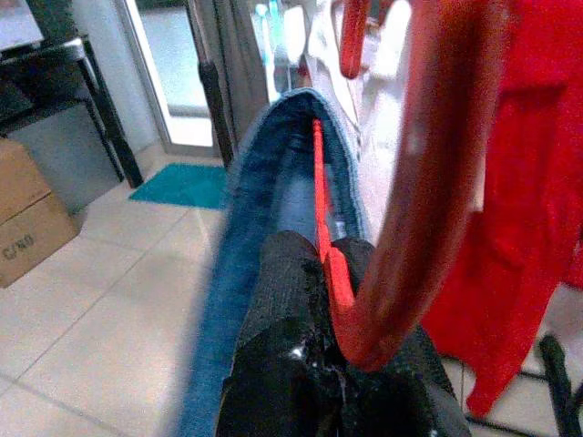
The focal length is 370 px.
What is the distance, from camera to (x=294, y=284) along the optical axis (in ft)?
0.226

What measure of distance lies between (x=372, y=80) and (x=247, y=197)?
0.322 metres

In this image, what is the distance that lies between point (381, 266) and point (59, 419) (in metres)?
1.093

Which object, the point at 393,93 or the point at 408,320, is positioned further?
the point at 393,93

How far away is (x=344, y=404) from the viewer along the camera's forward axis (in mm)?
62

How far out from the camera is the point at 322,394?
0.060 meters

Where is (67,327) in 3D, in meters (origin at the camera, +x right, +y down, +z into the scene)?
(-0.666, 0.342, 1.087)

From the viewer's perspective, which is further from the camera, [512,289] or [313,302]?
[512,289]

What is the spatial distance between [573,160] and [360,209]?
352mm

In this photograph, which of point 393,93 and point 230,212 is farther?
point 393,93

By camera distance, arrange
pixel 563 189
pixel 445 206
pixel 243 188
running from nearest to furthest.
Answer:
1. pixel 445 206
2. pixel 243 188
3. pixel 563 189

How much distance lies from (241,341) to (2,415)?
1176 mm

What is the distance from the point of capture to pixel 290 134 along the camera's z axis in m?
0.196

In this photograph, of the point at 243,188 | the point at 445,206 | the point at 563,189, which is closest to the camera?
the point at 445,206

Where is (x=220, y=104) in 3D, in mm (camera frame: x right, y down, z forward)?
(-110, -171, 577)

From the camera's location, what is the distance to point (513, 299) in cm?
48.5

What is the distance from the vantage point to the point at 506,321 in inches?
19.83

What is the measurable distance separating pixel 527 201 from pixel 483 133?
0.440m

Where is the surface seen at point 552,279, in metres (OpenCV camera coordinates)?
(0.306, 0.078, 0.425)

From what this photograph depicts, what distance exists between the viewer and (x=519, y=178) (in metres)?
0.420

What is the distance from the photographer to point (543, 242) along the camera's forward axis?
1.382ft

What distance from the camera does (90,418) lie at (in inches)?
33.63

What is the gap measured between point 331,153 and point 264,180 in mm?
47
